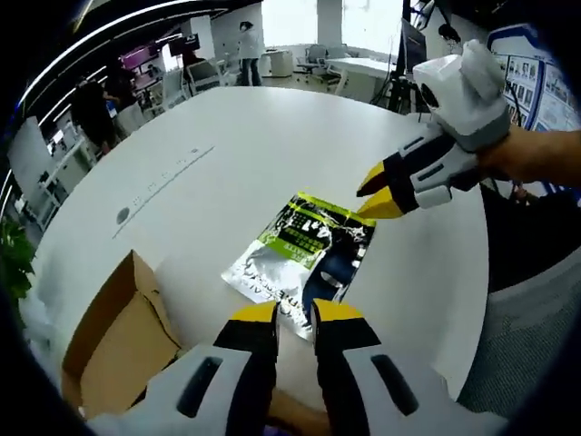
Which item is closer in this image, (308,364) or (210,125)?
(308,364)

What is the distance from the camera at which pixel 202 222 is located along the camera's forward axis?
246mm

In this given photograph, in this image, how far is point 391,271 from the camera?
0.198m

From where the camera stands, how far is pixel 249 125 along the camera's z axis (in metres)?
0.421

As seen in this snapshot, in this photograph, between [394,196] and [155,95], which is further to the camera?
[155,95]

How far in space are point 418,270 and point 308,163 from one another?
9.32 inches

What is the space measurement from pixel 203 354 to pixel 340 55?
13.840ft

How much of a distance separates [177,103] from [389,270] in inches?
105.65

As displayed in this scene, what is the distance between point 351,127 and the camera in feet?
1.318

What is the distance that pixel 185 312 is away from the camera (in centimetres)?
17.0

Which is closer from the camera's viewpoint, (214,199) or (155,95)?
(214,199)

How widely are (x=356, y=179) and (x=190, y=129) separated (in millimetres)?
473

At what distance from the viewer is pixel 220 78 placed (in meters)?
2.067

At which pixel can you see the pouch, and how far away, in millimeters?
(304, 256), 212 millimeters

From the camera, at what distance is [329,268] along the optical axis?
0.664ft

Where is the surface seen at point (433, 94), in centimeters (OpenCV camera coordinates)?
(10.1, -9.0, 9.3)

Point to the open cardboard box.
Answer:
(114, 341)

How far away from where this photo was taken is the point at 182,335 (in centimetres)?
15.3

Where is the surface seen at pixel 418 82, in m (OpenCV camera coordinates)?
(0.098, -0.108, 0.102)

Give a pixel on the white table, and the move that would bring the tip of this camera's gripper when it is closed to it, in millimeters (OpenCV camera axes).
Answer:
(227,145), offset (-144, -200, 242)
